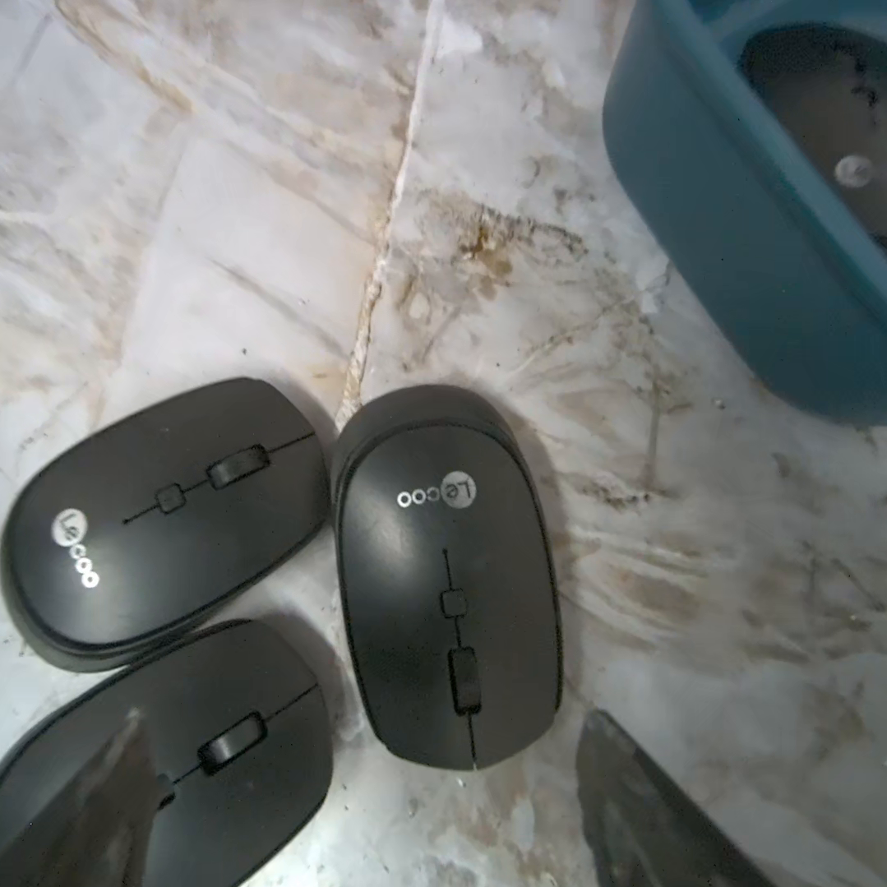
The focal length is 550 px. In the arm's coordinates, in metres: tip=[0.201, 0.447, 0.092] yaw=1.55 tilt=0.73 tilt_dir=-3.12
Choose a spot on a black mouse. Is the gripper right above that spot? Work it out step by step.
Black mouse: pixel (443, 548)
Spot straight below the gripper: (380, 694)
Error right in the picture ≈ 0.017 m
Error up in the picture ≈ 0.034 m
Picture right, in the arm's axes = (cos(yaw), sin(yaw)) = (cos(1.55), sin(1.55)) = (0.021, 1.000)
Picture up, in the arm's axes = (-sin(yaw), cos(yaw)) = (-1.000, 0.021)
Move = error right * picture right + error up * picture up = 0.017 * (0.021, 1.000) + 0.034 * (-1.000, 0.021) = (-0.034, 0.018) m
Goal = tip + move = (0.201, 0.447) + (-0.034, 0.018) = (0.167, 0.465) m
Distance to move = sqrt((-0.034)^2 + 0.018^2) = 0.038 m
Lined up (within 0.02 m)? 0.038 >= 0.02, so no
